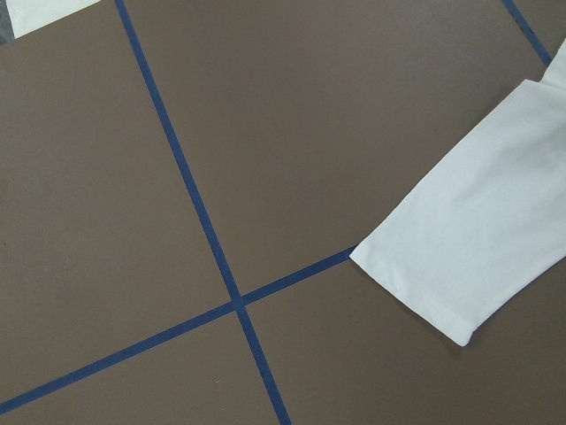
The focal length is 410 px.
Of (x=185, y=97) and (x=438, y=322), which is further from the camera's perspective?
(x=185, y=97)

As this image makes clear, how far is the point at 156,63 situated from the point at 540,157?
0.422 metres

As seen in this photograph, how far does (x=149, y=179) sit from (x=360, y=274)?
0.243 m

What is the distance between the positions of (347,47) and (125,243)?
0.321m

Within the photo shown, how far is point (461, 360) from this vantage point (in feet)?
1.243

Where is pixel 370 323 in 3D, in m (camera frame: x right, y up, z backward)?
(0.083, -0.104, -0.392)

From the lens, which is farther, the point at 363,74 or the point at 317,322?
the point at 363,74

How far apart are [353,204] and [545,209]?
0.185 m

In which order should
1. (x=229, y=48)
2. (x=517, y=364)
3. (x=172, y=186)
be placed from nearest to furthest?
(x=517, y=364) < (x=172, y=186) < (x=229, y=48)

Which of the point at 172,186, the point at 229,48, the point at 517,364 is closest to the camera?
the point at 517,364

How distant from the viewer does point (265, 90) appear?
45.3cm

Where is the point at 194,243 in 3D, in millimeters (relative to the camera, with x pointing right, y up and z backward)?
(-92, -29, -422)

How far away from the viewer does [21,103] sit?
1.554ft

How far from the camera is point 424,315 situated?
389 mm

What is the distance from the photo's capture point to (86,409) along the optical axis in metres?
0.395

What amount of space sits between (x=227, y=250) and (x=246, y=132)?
0.129m

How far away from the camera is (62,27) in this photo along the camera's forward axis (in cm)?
49.2

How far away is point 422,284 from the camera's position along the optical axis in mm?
395

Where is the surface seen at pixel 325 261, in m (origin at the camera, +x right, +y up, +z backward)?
(0.041, -0.046, -0.409)

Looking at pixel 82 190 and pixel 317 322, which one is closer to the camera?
pixel 317 322

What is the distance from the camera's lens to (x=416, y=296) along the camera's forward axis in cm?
39.3

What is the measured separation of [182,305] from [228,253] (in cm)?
6.8

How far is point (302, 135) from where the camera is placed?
1.439 feet
